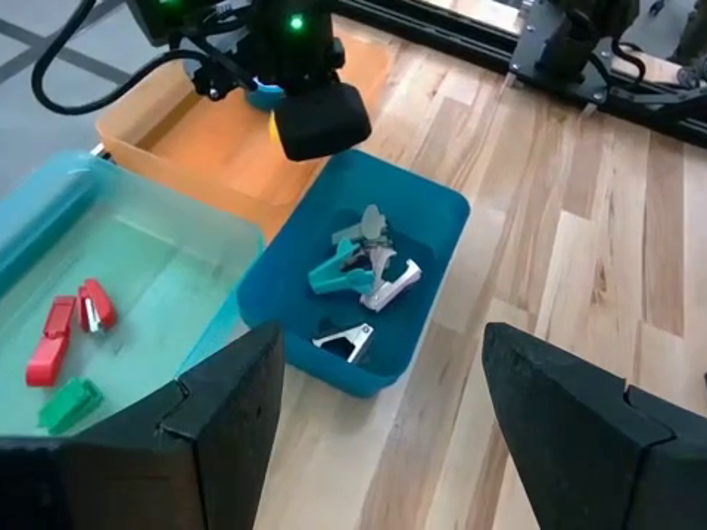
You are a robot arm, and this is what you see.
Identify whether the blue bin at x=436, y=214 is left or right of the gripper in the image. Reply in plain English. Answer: Should be right.
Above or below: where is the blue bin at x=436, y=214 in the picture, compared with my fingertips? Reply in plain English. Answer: The blue bin at x=436, y=214 appears above the fingertips in the picture.
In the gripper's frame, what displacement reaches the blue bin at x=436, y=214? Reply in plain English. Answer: Go 7.2 cm right, 4.4 cm down and 32.3 cm forward.
